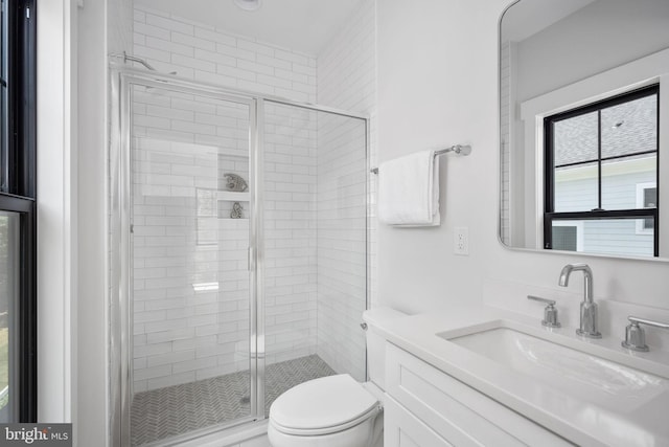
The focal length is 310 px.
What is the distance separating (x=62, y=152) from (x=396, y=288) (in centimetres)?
162

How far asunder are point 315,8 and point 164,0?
102 centimetres

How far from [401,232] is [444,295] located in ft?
1.42

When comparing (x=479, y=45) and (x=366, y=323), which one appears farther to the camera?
(x=366, y=323)

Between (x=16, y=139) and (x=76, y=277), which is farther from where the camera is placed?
(x=76, y=277)

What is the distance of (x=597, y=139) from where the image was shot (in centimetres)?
95

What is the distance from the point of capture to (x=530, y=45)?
1121 millimetres

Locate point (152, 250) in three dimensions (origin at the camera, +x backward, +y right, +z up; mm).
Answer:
(-1621, -942, -140)

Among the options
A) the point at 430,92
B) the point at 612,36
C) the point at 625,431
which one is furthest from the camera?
the point at 430,92

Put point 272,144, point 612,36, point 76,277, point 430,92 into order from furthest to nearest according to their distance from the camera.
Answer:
point 272,144, point 430,92, point 76,277, point 612,36

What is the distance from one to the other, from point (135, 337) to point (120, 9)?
1.72 m

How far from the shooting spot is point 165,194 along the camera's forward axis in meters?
1.64

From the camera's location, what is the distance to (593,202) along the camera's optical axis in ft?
3.16

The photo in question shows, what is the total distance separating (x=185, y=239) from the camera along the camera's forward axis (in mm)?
1704

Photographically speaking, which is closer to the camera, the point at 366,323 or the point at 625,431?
the point at 625,431

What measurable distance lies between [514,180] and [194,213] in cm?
153

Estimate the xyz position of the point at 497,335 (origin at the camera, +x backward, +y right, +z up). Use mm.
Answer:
(-1046, 542, -373)

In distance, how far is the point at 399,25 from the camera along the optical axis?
69.9 inches

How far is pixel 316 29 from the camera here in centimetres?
245

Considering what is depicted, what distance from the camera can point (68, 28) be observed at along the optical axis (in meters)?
1.12

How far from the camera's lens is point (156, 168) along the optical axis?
1624 mm

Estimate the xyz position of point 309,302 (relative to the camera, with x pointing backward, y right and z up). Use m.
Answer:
(-2.04, -0.16, -0.51)

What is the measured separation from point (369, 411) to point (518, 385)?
2.92 feet
